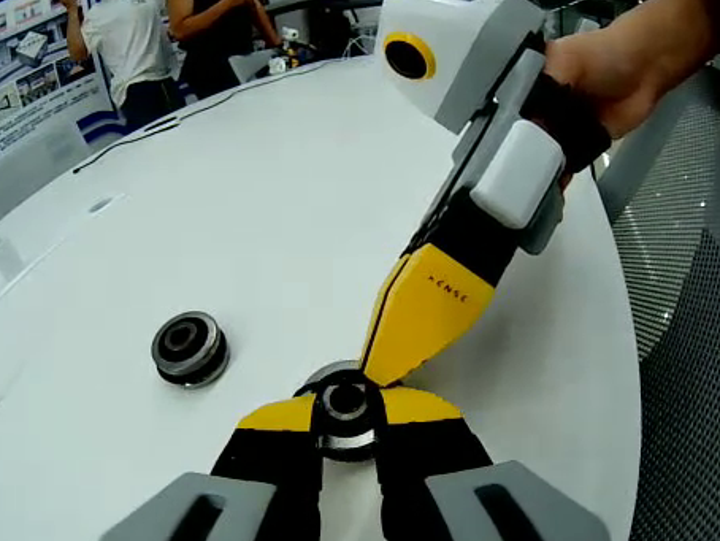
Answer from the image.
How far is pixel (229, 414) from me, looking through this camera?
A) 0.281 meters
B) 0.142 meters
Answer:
B
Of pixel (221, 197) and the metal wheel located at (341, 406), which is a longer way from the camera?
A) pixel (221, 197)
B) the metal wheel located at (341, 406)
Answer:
A
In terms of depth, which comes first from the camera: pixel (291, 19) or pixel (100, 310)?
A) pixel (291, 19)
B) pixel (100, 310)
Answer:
B
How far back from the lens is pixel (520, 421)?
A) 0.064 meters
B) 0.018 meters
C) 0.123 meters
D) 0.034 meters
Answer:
C
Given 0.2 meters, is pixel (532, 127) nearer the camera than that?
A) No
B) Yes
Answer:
B
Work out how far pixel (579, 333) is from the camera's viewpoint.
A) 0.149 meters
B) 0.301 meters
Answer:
A
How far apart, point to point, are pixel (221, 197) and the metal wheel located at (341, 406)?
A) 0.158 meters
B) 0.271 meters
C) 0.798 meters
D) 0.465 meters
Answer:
B
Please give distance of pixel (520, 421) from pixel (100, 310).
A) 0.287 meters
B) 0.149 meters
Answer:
A
